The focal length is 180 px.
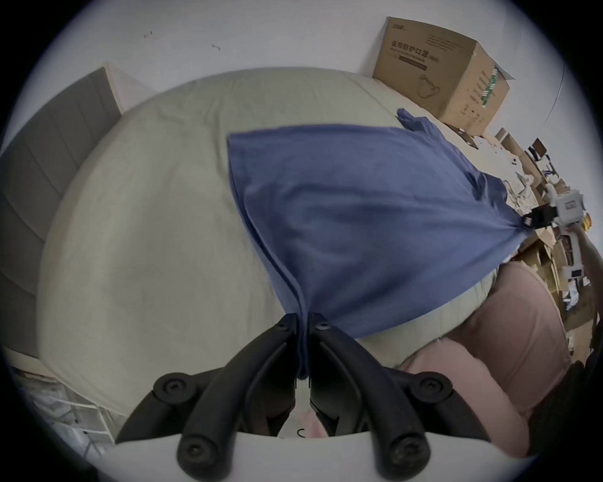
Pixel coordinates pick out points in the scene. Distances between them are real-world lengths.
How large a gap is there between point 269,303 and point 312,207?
123 mm

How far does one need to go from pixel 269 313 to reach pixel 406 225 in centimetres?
20.6

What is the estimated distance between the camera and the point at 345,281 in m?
0.18

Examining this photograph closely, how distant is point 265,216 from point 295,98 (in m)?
0.39

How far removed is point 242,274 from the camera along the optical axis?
0.17m

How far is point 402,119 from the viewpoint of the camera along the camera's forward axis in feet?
1.25

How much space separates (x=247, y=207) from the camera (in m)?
0.20

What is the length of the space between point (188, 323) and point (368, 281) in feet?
0.63

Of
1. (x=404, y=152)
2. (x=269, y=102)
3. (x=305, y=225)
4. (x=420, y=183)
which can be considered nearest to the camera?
(x=305, y=225)

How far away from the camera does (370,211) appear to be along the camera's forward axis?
0.725 feet

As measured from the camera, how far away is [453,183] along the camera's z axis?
28.4 centimetres

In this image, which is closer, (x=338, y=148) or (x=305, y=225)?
(x=305, y=225)

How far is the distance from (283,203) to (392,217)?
147 mm

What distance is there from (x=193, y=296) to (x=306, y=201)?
0.553ft

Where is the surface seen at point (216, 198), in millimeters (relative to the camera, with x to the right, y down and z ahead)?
(-108, -55, 205)

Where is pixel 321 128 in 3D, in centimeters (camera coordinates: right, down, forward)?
(3.7, -21.7, 29.6)

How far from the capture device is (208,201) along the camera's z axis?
0.20m

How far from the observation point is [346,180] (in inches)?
9.35

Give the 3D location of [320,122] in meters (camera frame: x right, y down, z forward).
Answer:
(0.037, -0.241, 0.308)

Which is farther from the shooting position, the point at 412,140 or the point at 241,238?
the point at 412,140

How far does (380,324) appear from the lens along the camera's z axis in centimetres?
17.7

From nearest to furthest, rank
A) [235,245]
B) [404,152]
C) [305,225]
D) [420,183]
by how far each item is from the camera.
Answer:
[235,245] → [305,225] → [420,183] → [404,152]

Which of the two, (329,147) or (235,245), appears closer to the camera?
(235,245)
